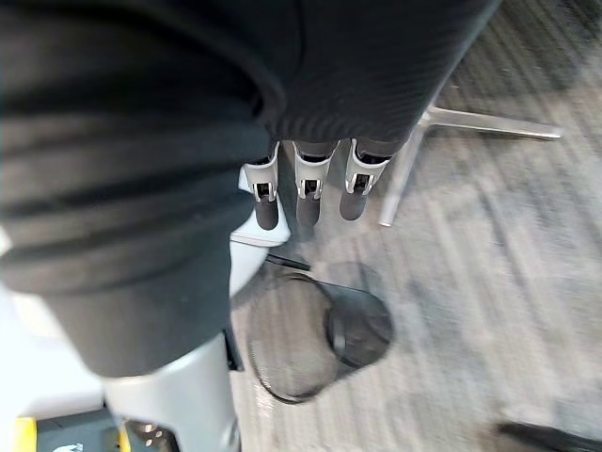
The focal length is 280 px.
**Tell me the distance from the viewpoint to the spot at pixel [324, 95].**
62 millimetres

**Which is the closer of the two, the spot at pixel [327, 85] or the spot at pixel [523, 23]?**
the spot at pixel [327, 85]

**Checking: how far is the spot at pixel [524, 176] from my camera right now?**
489 millimetres

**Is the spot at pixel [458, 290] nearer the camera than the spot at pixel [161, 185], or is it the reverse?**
the spot at pixel [161, 185]

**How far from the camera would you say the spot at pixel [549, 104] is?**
476 millimetres

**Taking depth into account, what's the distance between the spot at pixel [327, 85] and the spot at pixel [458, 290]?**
581 millimetres

